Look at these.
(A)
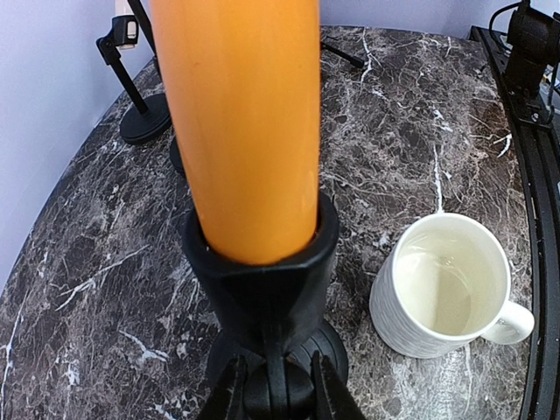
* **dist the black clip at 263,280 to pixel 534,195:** 37 cm
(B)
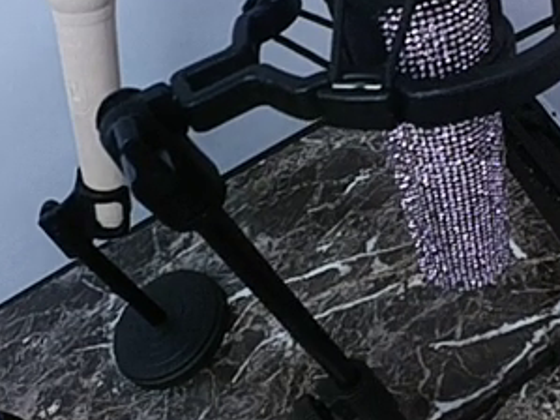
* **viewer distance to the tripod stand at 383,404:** 27 cm
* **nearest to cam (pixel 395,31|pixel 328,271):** Pixel 395,31
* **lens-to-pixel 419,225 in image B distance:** 21 cm
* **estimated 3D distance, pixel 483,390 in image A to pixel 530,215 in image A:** 19 cm
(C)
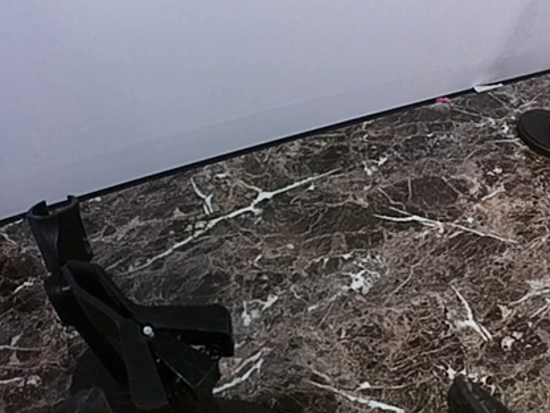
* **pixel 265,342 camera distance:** 40 cm
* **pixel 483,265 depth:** 45 cm
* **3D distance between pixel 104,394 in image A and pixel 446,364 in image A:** 34 cm
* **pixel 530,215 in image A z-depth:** 25 cm
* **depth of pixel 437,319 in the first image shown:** 23 cm
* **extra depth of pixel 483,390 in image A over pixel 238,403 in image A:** 12 cm
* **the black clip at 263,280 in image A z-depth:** 7 cm
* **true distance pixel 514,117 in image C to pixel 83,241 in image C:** 63 cm
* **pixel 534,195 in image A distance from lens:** 26 cm
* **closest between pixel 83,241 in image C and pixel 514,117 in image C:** Pixel 83,241 in image C
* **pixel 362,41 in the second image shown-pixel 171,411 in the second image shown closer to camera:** Pixel 362,41 in the second image shown
